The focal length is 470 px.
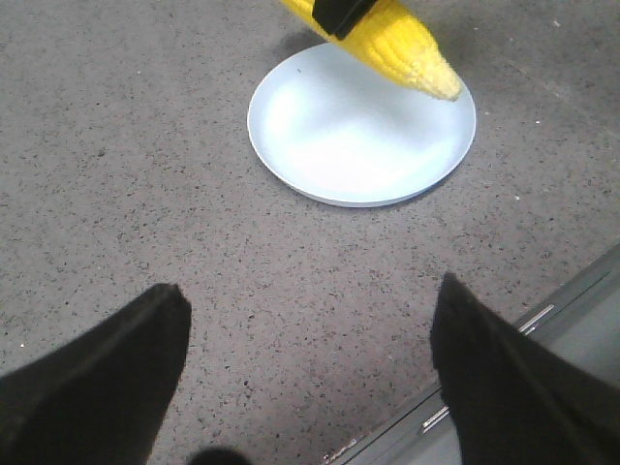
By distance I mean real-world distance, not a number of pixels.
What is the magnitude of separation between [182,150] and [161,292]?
1.035 ft

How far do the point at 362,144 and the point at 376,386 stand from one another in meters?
0.188

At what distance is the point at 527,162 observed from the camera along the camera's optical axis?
0.371 m

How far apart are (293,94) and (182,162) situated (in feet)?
0.371

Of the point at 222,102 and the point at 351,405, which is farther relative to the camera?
the point at 222,102

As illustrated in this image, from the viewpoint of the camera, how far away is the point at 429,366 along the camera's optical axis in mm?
289

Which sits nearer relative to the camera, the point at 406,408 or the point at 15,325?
the point at 406,408

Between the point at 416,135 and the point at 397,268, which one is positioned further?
the point at 416,135

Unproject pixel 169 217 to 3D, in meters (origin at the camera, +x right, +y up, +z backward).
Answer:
(-0.108, -0.005, -0.362)

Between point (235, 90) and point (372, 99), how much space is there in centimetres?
12.6

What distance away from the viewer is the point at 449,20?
476mm

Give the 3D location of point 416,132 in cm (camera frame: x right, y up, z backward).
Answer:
(8.6, 6.5, -39.0)

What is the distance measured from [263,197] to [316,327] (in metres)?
0.113

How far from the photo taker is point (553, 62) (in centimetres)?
43.2

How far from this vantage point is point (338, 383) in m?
0.286

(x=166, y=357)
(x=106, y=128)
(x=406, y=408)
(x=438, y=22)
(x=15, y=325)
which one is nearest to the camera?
(x=166, y=357)

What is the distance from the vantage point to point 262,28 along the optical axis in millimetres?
490

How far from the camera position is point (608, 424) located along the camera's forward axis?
0.213 feet

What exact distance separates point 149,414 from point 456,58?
1.401ft

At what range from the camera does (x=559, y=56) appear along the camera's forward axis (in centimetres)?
43.7

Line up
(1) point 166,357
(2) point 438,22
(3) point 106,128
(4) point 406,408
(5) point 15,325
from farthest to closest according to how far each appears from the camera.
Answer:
(2) point 438,22
(3) point 106,128
(5) point 15,325
(4) point 406,408
(1) point 166,357

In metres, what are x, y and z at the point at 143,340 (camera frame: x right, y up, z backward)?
(-0.032, -0.025, -0.091)

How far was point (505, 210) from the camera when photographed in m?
0.348
